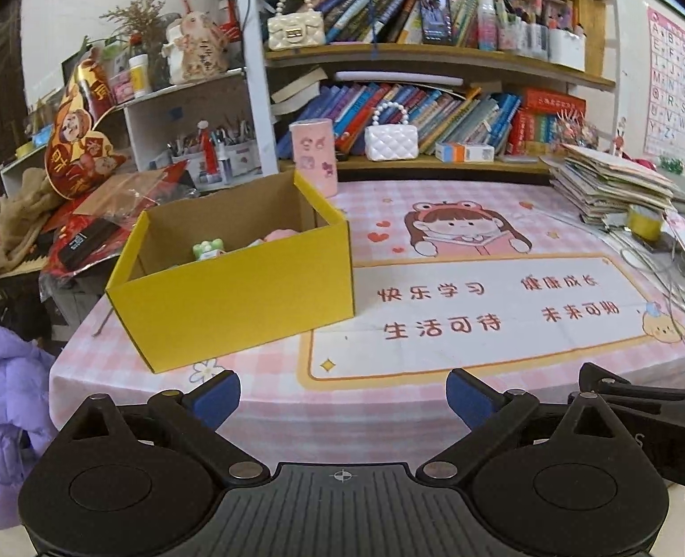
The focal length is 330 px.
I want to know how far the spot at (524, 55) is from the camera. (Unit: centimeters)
56cm.
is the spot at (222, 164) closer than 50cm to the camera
No.
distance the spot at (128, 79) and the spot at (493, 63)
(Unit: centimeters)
100cm.
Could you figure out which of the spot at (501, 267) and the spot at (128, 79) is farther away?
The spot at (128, 79).
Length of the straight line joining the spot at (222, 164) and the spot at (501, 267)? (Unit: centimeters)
73cm.
